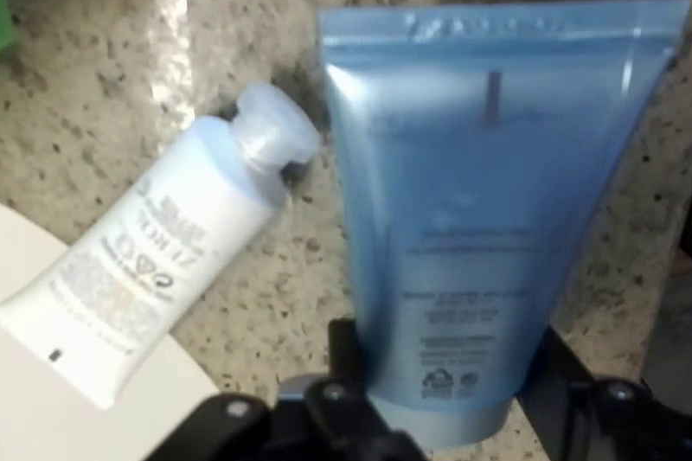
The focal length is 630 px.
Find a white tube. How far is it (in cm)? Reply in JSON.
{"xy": [98, 307], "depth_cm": 17.6}
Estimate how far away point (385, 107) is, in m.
0.111
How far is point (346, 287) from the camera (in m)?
0.193
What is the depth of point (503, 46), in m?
0.105
